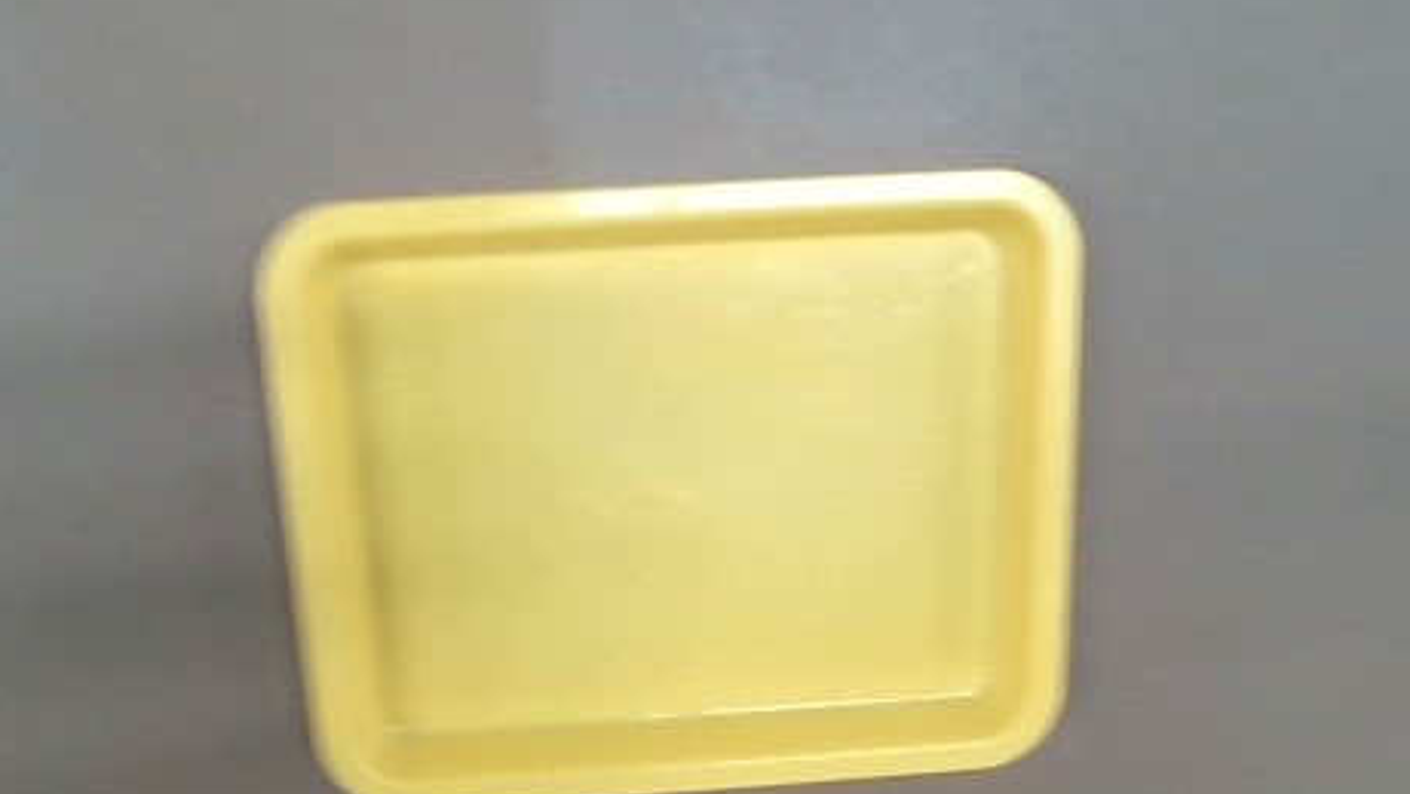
Input: I'd like to know the width of the yellow tray. A rough figure will do. Don't use digits.
Output: thirteen inches
